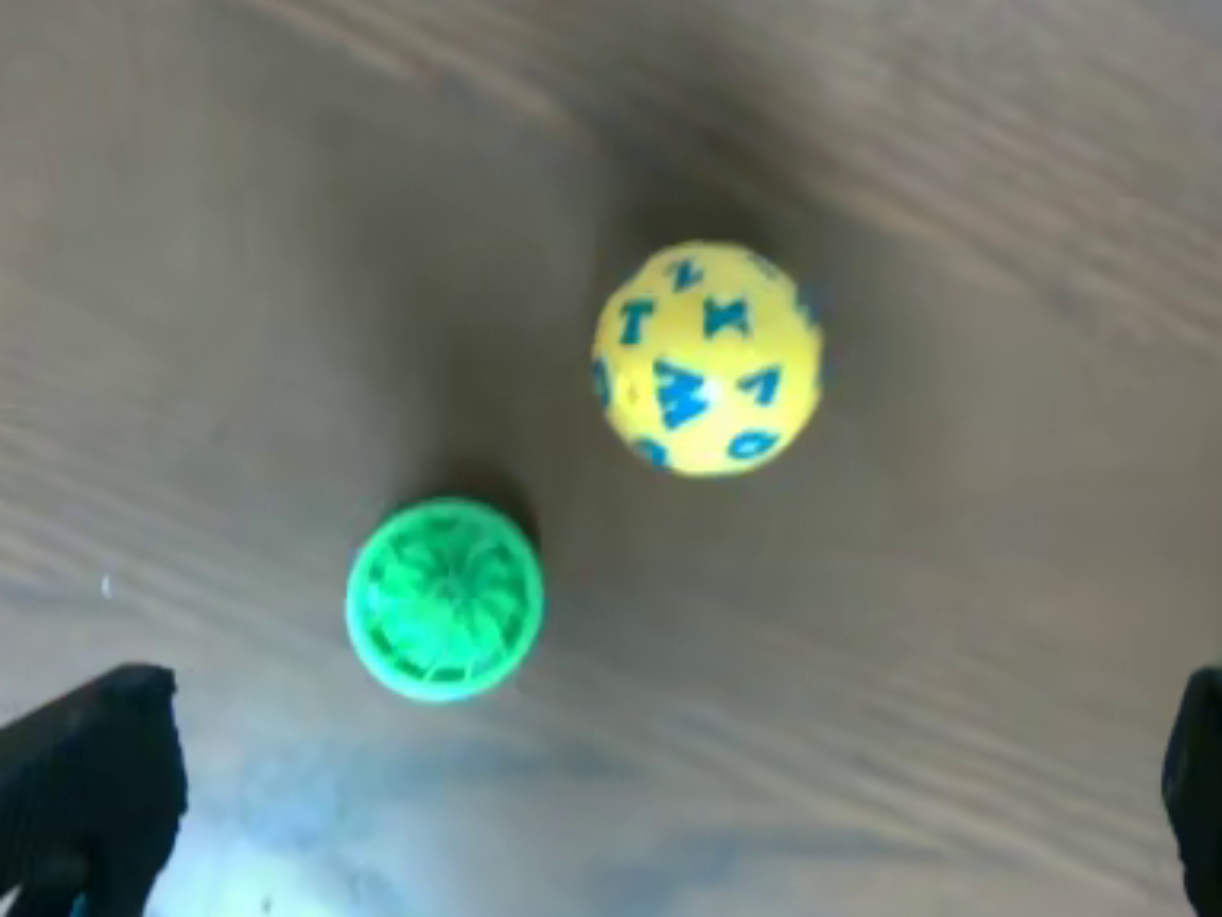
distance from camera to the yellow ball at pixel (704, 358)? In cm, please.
Looks like 26 cm.
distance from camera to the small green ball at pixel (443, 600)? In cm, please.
Looks like 27 cm.
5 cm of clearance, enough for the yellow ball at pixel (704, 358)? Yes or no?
No.
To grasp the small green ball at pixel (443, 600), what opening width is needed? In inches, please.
Roughly 2 in.
